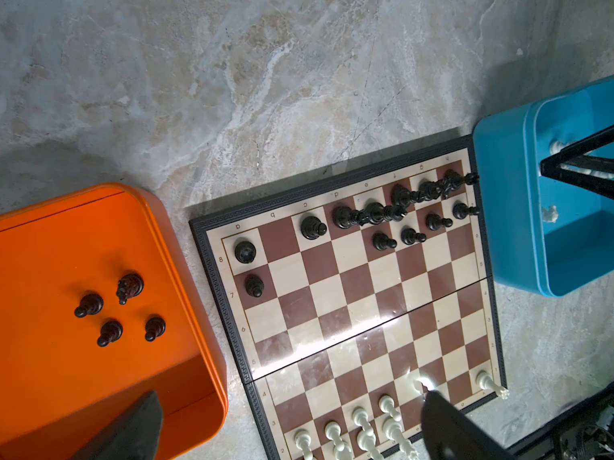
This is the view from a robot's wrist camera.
end effector to the orange tray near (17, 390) axial	8.6 cm
the black pawn near (313, 227) left-right offset from the gripper axis	2.2 cm right
the black pawn near (313, 227) forward separation from the jaw tips along the gripper's axis	15.3 cm
sideways move to the orange tray	21.4 cm left
